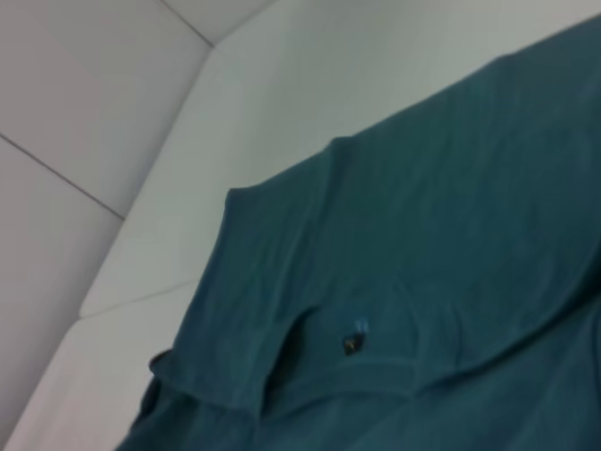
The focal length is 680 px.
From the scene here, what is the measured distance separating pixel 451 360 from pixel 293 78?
1.906 feet

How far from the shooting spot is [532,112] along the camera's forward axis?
508mm

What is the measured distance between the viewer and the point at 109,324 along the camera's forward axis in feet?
2.945

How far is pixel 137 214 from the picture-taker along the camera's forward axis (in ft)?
3.544

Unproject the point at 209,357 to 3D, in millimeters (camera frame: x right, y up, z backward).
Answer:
(-85, -124, -651)

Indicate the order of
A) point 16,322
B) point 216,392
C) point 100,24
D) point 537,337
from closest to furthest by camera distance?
point 537,337 < point 216,392 < point 16,322 < point 100,24

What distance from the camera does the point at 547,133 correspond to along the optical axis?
0.481 m

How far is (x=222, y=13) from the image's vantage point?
4.132 ft

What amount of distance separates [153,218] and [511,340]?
2.327 feet

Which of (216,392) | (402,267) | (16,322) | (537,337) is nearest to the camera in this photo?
(537,337)

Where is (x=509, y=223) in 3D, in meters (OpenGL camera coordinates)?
(0.140, 0.001, -0.457)

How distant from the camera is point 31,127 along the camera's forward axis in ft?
3.558

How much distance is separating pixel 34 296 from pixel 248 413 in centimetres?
60.6

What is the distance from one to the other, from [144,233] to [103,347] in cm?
19.3

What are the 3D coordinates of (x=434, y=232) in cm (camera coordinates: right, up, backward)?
(10.0, -0.6, -51.1)

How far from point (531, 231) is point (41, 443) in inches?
25.78

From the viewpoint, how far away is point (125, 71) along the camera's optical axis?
1201 millimetres

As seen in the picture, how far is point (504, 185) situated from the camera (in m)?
0.484

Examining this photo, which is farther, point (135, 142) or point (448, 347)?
point (135, 142)

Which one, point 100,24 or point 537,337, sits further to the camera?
point 100,24

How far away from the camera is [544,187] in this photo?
45.2 centimetres

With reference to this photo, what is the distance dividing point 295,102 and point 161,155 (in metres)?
0.386

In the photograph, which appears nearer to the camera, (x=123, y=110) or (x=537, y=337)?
(x=537, y=337)
